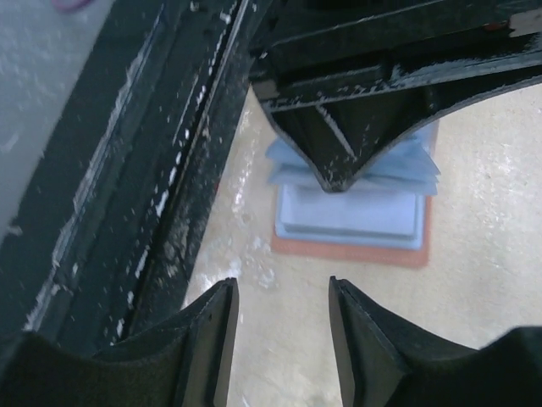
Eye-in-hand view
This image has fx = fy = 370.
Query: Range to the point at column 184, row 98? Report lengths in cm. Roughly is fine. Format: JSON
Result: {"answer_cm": 30}
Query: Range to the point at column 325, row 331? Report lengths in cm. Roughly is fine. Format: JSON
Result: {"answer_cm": 23}
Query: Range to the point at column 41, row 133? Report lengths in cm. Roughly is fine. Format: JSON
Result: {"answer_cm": 30}
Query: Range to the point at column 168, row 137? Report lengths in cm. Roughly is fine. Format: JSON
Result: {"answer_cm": 29}
